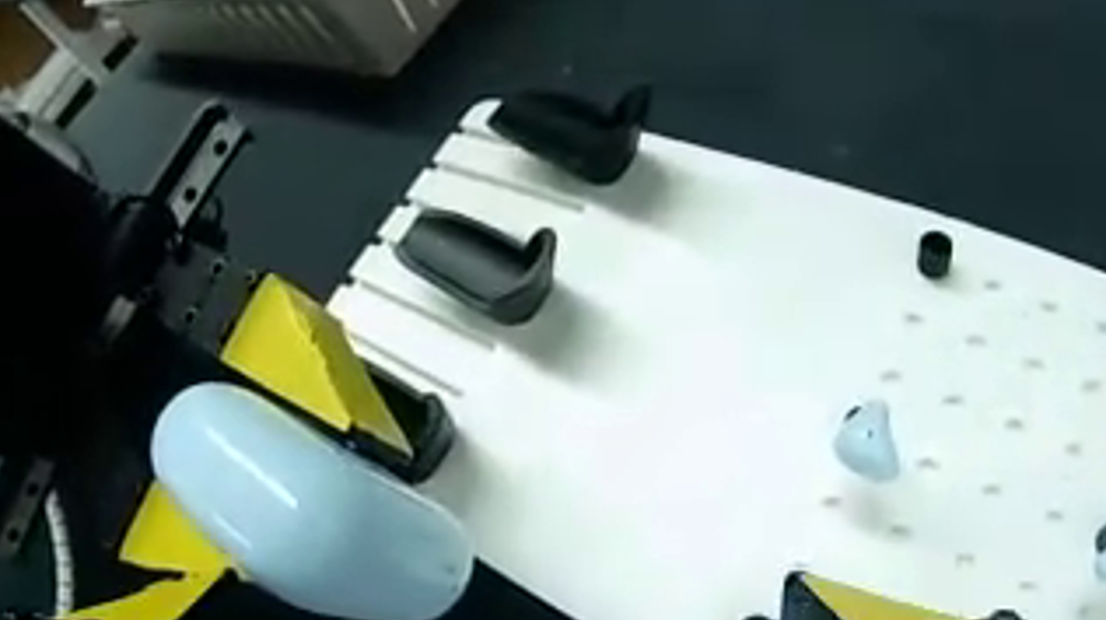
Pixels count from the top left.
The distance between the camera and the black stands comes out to 232 mm.
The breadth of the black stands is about 29 mm.
